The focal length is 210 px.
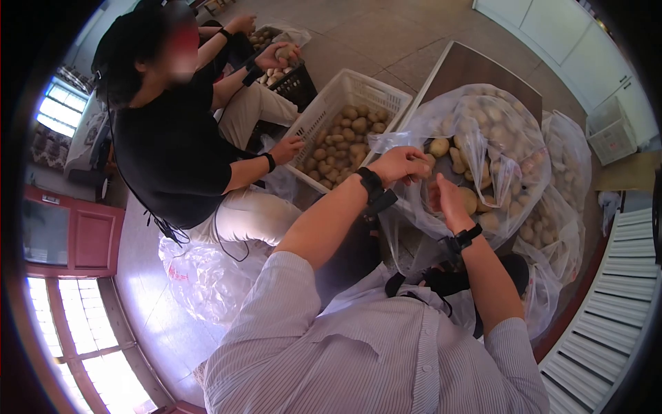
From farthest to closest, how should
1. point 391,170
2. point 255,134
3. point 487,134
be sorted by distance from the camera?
point 255,134
point 487,134
point 391,170

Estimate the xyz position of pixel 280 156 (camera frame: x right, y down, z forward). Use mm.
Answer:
(-216, -198, 654)

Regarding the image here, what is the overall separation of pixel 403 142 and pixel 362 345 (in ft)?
1.633

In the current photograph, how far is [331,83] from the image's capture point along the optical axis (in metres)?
0.721

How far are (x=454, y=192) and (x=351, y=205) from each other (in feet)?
0.807

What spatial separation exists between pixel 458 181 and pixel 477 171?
0.357 ft

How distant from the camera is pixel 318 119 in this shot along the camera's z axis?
812 mm

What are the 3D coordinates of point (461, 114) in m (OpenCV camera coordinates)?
(0.330, -0.294, 0.494)

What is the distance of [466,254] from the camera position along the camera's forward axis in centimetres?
40.3

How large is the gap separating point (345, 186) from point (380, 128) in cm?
60.2

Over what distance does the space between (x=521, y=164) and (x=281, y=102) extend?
930mm

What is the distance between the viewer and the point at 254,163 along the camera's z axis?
54.8cm

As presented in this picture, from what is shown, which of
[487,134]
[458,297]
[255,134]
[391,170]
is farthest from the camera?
[255,134]

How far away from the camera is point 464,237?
39.3 centimetres

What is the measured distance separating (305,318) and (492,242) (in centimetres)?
59.2

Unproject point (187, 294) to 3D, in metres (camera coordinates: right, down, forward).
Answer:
(-0.746, 0.364, 0.739)

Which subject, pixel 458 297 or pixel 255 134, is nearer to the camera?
pixel 458 297

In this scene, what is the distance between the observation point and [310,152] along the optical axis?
35.67 inches

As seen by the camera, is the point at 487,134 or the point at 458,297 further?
the point at 487,134

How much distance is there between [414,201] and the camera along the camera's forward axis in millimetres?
576

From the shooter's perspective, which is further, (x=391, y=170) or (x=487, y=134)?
(x=487, y=134)

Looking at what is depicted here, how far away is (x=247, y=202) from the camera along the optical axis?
491mm

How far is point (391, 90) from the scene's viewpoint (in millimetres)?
691
